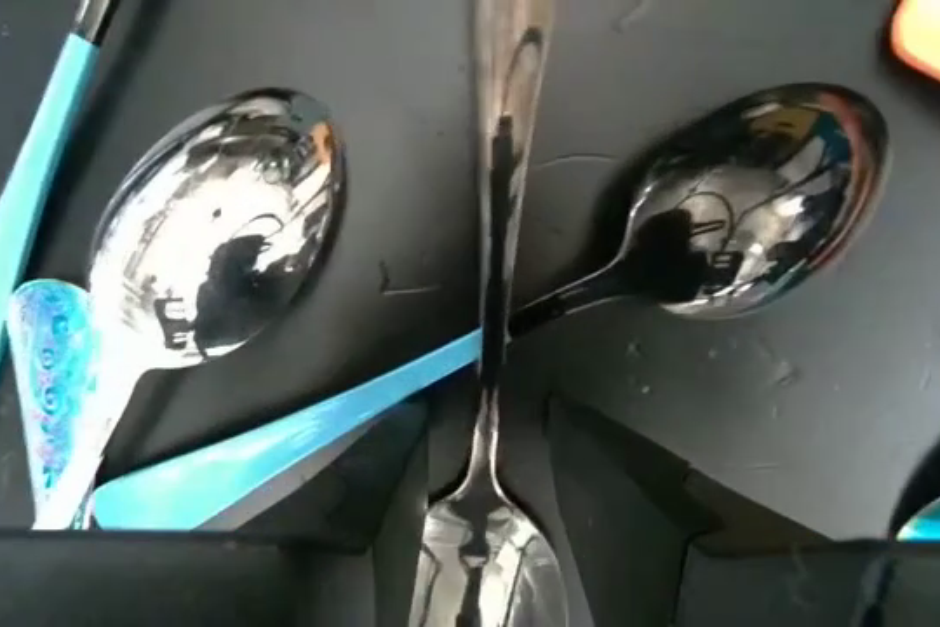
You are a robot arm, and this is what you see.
**To push the iridescent spoon seen at 53,338 away from the thin spoon seen at 214,232, which side of the iridescent spoon seen at 53,338 does my hand go on, right or left, from the camera's view?**
Right.

**Gripper yanks the thin spoon seen at 214,232 sideways, camera view: which way does it go, right or left?**
Right.

**In top-left-origin pixel coordinates, is the y of the iridescent spoon seen at 53,338 minus the y of the thin spoon seen at 214,232 negative or positive?**
Positive.

